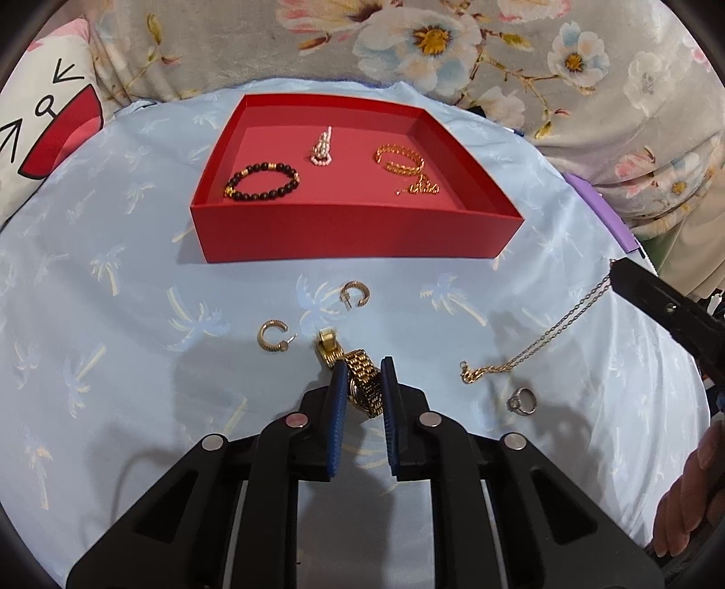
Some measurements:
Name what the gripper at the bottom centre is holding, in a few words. A gold watch
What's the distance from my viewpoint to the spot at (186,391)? Approximately 11.9 centimeters
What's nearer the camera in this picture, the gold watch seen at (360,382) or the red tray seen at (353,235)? The gold watch
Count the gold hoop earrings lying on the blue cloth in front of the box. There are two gold hoop earrings on the cloth.
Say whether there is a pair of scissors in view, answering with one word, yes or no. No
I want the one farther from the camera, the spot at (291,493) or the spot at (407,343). The spot at (407,343)
